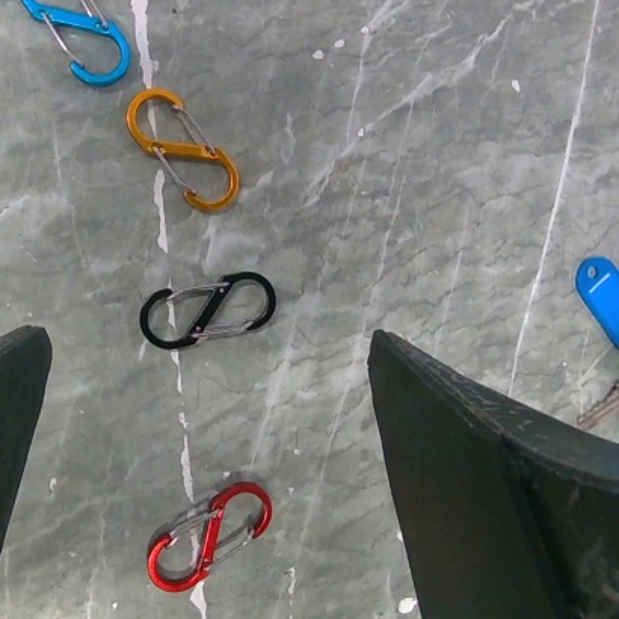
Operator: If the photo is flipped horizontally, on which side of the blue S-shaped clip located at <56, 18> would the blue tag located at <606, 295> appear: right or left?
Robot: left
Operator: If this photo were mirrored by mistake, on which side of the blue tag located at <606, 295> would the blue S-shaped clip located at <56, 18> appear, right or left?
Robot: right
